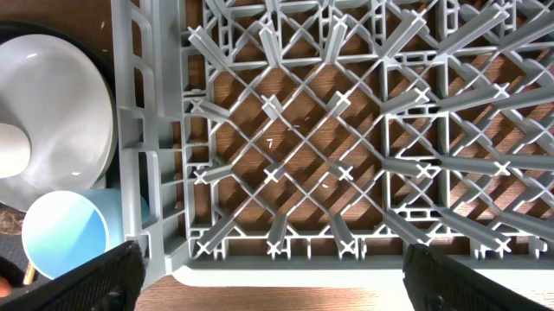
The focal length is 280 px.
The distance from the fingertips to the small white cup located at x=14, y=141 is 371 millimeters.
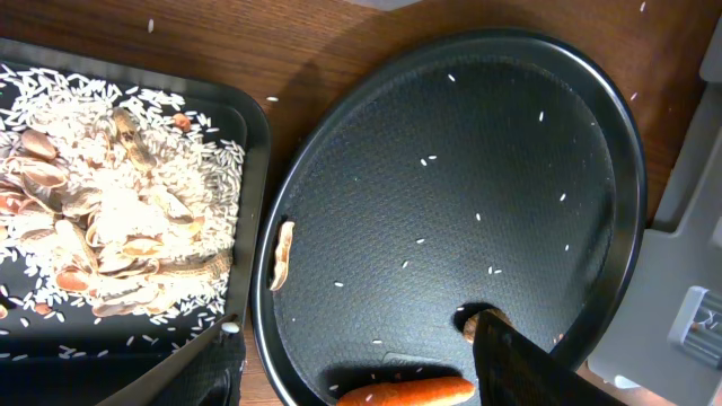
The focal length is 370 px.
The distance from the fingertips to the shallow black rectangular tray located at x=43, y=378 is 225 millimeters.
